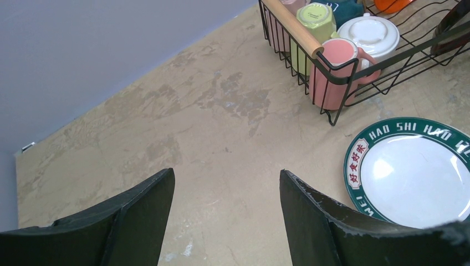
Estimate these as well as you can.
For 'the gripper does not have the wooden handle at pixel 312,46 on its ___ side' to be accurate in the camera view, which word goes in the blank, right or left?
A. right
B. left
B. left
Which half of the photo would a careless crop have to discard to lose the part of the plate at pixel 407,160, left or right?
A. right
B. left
A. right
